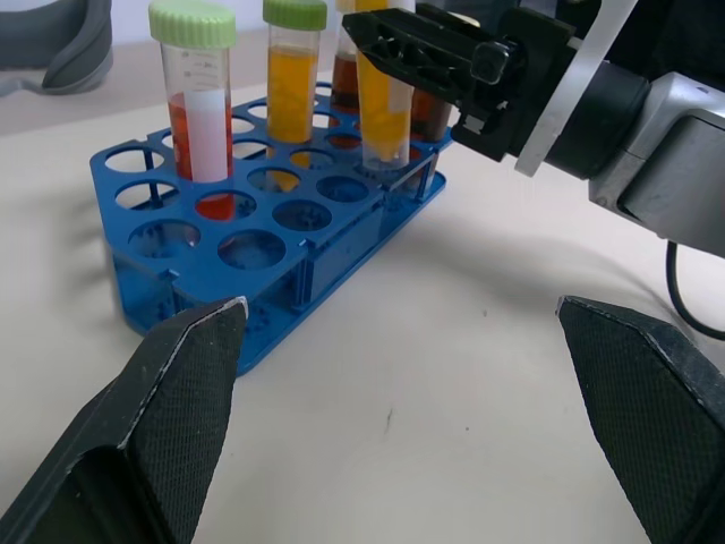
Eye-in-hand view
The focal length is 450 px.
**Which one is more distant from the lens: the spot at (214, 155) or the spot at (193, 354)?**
The spot at (214, 155), by depth.

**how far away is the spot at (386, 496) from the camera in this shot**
It's about 15.5 centimetres away.

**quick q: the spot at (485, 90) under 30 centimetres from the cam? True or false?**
True.

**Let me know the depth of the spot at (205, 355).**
Somewhere near 7.8 centimetres.

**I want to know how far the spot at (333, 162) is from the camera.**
Somewhere near 26.4 centimetres.

